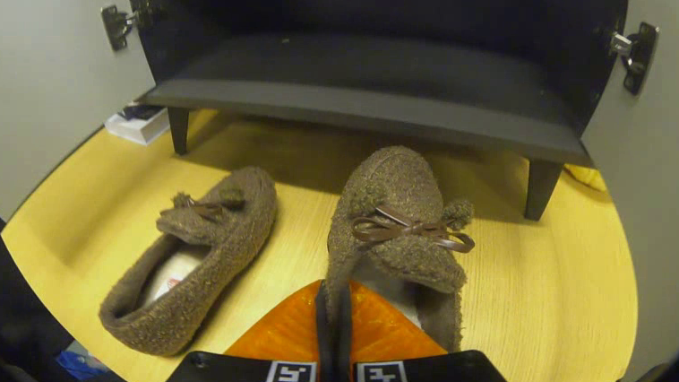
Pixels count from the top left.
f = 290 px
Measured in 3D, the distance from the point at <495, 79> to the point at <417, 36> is 16 cm.
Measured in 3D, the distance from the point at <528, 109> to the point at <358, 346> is 24 cm.
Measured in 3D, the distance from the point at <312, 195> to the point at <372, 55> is 19 cm.
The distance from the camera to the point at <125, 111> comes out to 35 cm.
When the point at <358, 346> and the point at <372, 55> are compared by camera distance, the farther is the point at <372, 55>.
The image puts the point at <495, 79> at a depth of 25 cm.
